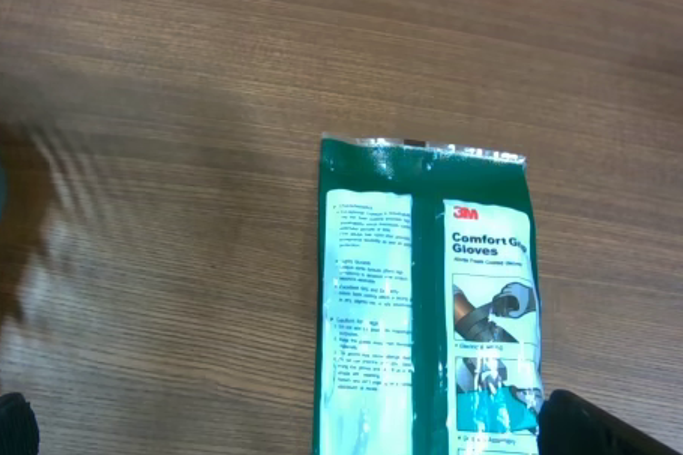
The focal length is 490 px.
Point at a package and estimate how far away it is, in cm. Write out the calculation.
Location: (428, 395)
Edges: (320, 326), (538, 326)
Span in the image = 538 - 320 = 218 px
Real span ~ 12.3 cm
Distance from the camera = focal length * real span / span in the image = 490 * 12.3 / 218 = 27.6 cm
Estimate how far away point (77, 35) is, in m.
0.33
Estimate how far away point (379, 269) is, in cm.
27.8
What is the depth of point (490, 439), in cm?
25.1
